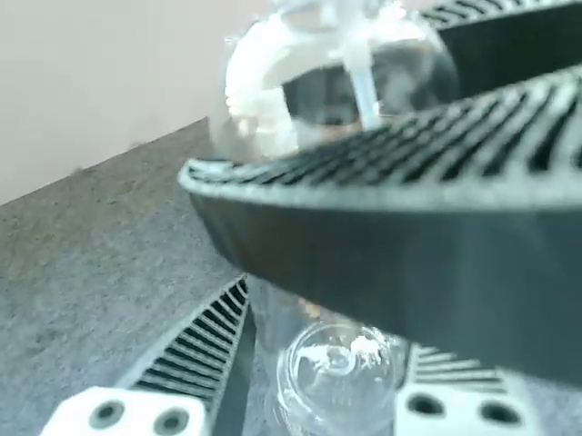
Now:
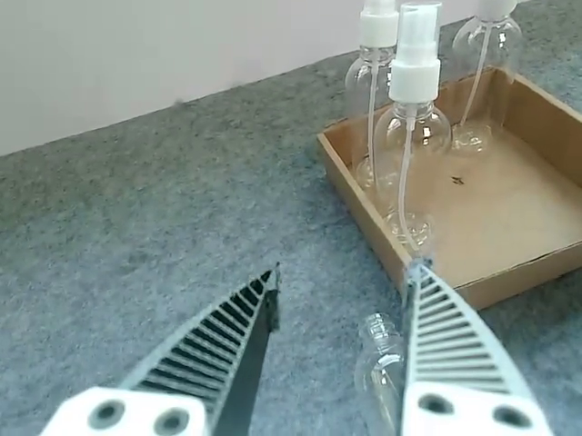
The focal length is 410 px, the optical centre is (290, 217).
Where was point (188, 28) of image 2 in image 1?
[76, 100]
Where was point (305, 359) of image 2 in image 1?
hidden
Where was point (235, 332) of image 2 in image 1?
on the gripper
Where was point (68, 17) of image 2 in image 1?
out of view
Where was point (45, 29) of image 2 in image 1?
out of view
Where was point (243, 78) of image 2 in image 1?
[141, 139]
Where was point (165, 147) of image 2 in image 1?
[68, 217]
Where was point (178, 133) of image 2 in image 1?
[80, 201]
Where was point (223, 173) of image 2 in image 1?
[128, 235]
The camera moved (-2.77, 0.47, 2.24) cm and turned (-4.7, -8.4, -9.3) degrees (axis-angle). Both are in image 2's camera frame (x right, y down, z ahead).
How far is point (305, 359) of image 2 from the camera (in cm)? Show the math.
Same point in image 1: hidden, so can't triangulate
Estimated depth ~ 23.5 cm
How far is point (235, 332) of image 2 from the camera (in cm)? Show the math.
Same point in image 1: it moves with the camera, so can't triangulate
Estimated depth ~ 9.8 cm
